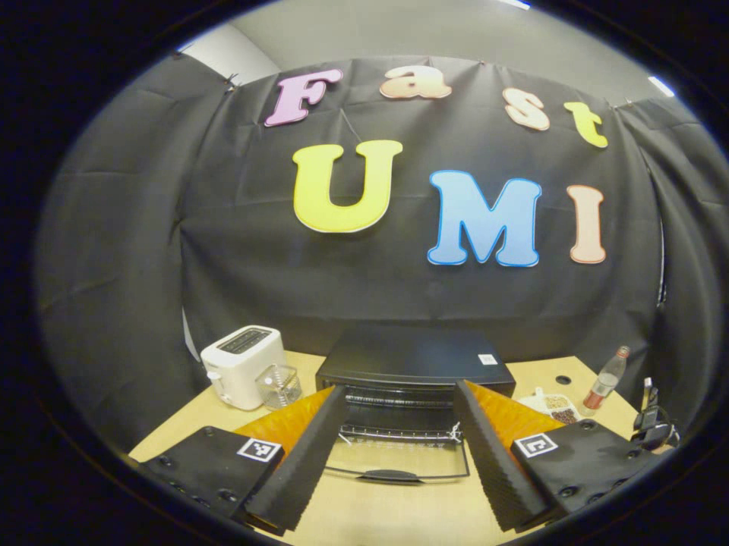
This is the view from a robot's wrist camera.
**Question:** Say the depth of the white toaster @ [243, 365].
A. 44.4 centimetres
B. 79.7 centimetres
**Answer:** A

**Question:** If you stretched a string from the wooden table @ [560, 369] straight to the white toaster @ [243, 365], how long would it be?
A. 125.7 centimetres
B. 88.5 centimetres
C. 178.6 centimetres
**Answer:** B

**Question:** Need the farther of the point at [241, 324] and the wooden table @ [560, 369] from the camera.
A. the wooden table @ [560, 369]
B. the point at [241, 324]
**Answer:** B

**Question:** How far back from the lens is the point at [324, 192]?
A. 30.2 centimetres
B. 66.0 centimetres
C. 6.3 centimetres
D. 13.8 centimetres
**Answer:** B

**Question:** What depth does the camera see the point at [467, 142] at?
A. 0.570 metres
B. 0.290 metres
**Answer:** A

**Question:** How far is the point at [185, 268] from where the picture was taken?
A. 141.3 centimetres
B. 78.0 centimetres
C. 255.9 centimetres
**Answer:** B

